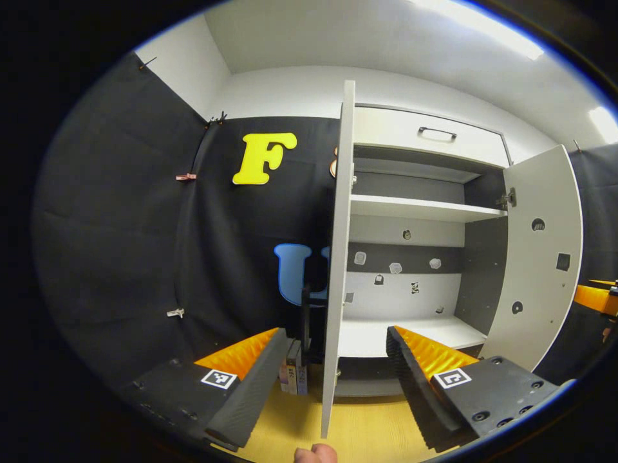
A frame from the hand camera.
The camera depth at the spot at pixel (490, 155) is 38.2 centimeters.
From the spot at pixel (360, 378) to the spot at pixel (390, 152) it is 73.6 centimeters.
The spot at pixel (497, 272) lies at roughly 40.3 centimeters from the camera.
As far as I can tell, the spot at pixel (432, 278) is 65.8 centimeters from the camera.
From the lens, the spot at pixel (390, 152) is about 45.7 centimeters away.
Of the spot at pixel (214, 154) and the spot at pixel (360, 378), the one farther from the camera is the spot at pixel (214, 154).
As the crow flies, the spot at pixel (432, 278) to the spot at pixel (490, 155) is 54.0 centimeters.
